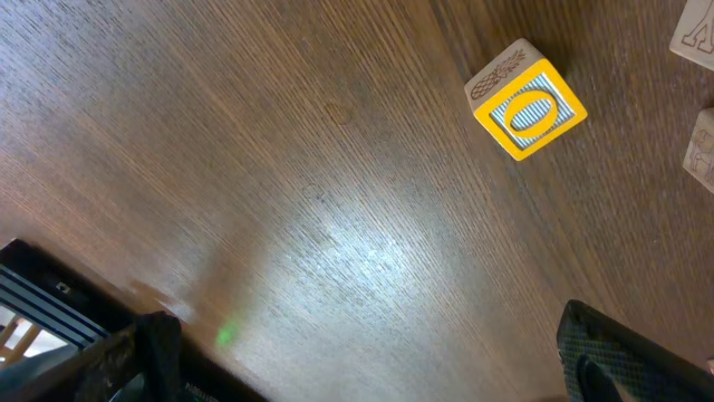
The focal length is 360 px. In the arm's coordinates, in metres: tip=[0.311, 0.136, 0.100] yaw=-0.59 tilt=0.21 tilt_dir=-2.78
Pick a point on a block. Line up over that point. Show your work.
Block: at (527, 106)
Going straight down, the gripper lands at: (383, 143)
Offset right in the picture ≈ 0.053 m
Offset up in the picture ≈ 0.034 m
Picture right, in the arm's axes = (cos(yaw), sin(yaw)) = (cos(-0.59), sin(-0.59)) = (0.831, -0.556)
Picture up, in the arm's axes = (-sin(yaw), cos(yaw)) = (0.556, 0.831)
Move = offset right * picture right + offset up * picture up = 0.053 * (0.831, -0.556) + 0.034 * (0.556, 0.831) = (0.063, -0.001) m
Target = tip + move = (0.311, 0.136) + (0.063, -0.001) = (0.374, 0.135) m
Distance to move = sqrt(0.063^2 + (-0.001)^2) = 0.063 m
Lined up already (within 0.02 m)? 0.063 >= 0.02, so no
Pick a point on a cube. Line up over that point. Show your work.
Cube: at (693, 39)
Going straight down, the gripper lands at: (383, 143)
Offset right in the picture ≈ 0.110 m
Offset up in the picture ≈ 0.055 m
Picture right, in the arm's axes = (cos(yaw), sin(yaw)) = (cos(-0.59), sin(-0.59)) = (0.831, -0.556)
Picture up, in the arm's axes = (-sin(yaw), cos(yaw)) = (0.556, 0.831)
Move = offset right * picture right + offset up * picture up = 0.110 * (0.831, -0.556) + 0.055 * (0.556, 0.831) = (0.122, -0.015) m
Target = tip + move = (0.311, 0.136) + (0.122, -0.015) = (0.433, 0.121) m
Distance to move = sqrt(0.122^2 + (-0.015)^2) = 0.123 m
Lined up already (within 0.02 m)? 0.123 >= 0.02, so no
